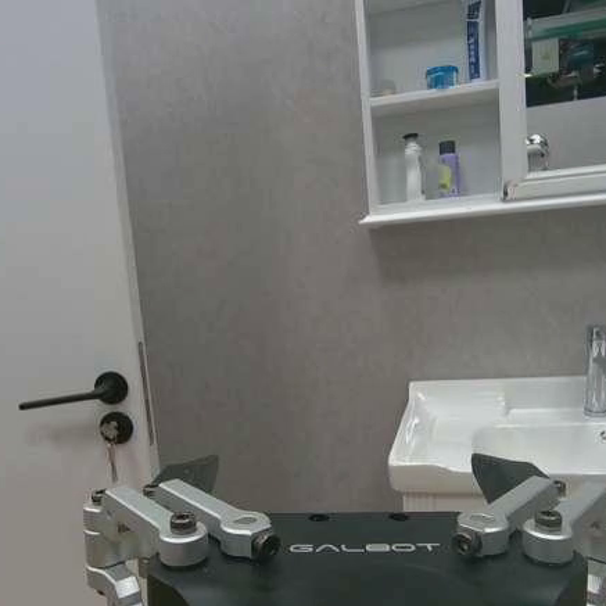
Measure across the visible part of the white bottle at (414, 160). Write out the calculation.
True size ≈ 14.2 cm
Edges: (413, 133), (416, 200)
Size in pixels = √((416 − 413)² + (200 − 133)²) = 67 px
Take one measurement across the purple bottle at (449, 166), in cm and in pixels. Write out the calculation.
True size ≈ 11.5 cm
Edges: (449, 140), (449, 196)
Size in pixels = 196 − 140 = 56 px
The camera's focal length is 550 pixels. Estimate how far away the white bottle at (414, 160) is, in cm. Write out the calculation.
Depth = focal length × true size / size in pixels = 550 × 14.2 / 67 = 116.6 cm
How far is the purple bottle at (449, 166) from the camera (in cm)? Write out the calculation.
Depth = focal length × true size / size in pixels = 550 × 11.5 / 56 = 112.9 cm
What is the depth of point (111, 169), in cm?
79.1
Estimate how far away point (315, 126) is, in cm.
127.0
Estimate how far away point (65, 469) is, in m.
0.87
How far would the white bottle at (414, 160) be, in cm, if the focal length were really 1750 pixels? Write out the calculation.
Depth = focal length × true size / size in pixels = 1750 × 14.2 / 67 = 370.9 cm
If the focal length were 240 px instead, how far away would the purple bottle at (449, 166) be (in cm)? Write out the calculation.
Depth = focal length × true size / size in pixels = 240 × 11.5 / 56 = 49.3 cm
